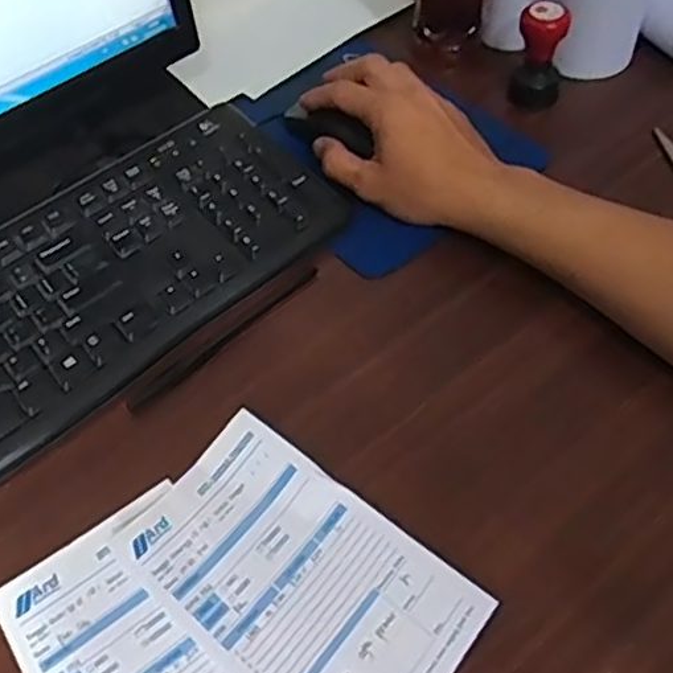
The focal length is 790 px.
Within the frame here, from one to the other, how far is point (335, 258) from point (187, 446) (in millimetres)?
160

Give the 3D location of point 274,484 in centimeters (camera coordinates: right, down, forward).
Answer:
(-3.4, 7.7, 43.0)

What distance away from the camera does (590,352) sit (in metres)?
0.484

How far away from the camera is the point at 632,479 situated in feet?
1.467

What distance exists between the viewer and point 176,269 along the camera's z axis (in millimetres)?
496

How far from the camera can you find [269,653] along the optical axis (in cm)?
38.4

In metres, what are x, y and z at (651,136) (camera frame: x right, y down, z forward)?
(0.226, -0.146, 0.584)

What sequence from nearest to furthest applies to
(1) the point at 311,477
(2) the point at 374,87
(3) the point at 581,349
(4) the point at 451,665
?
(4) the point at 451,665
(1) the point at 311,477
(3) the point at 581,349
(2) the point at 374,87

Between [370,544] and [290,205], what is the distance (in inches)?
8.89

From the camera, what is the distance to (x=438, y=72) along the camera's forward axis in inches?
26.13

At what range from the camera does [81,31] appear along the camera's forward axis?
0.633 metres

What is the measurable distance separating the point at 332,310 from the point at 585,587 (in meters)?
0.201

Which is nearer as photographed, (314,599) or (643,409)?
(314,599)

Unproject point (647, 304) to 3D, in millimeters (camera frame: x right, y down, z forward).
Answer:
(167, -19, 448)

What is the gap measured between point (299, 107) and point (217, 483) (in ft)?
0.936

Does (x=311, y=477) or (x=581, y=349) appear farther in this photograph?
(x=581, y=349)

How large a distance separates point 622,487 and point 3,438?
33.7cm

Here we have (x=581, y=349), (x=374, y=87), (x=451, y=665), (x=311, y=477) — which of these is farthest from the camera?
(x=374, y=87)

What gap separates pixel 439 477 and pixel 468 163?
197 millimetres

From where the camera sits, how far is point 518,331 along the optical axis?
19.21 inches

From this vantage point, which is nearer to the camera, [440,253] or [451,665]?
[451,665]

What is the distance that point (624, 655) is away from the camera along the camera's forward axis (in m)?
0.385

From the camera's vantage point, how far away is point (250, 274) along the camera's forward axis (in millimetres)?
499
